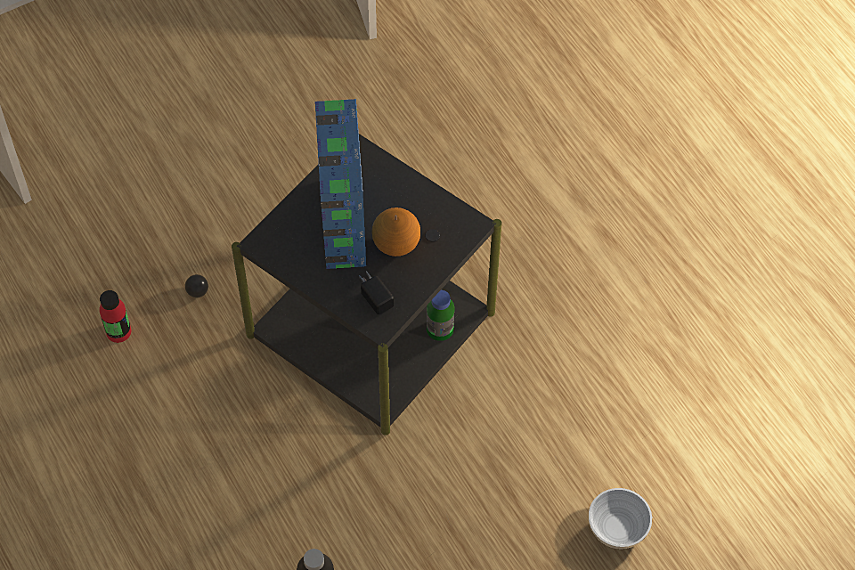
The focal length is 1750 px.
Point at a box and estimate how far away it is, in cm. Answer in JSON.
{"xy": [340, 183], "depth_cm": 251.5}
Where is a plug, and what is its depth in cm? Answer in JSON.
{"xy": [377, 294], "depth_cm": 262.3}
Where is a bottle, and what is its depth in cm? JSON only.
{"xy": [114, 317], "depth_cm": 286.4}
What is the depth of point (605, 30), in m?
3.286
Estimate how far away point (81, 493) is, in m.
2.787
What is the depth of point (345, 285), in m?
2.667
